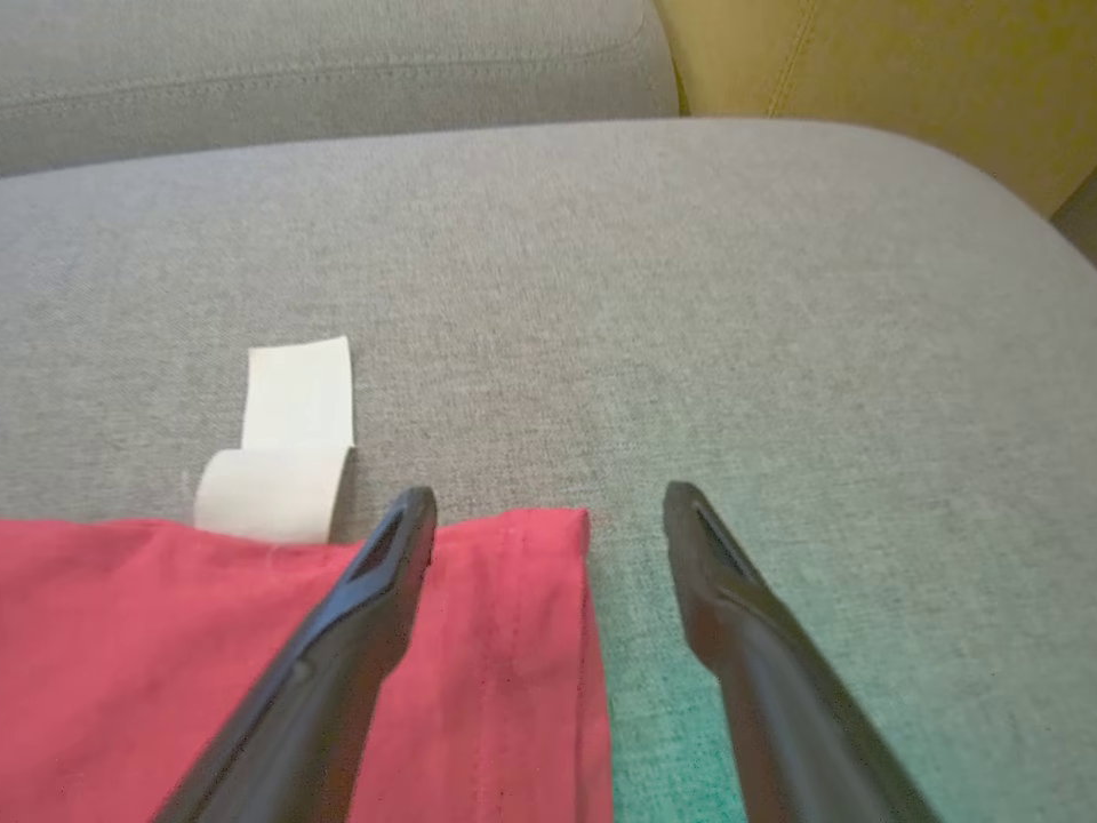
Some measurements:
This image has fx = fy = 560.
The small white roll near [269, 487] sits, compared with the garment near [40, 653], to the right in the photo.
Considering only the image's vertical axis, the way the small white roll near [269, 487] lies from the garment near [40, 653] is up.
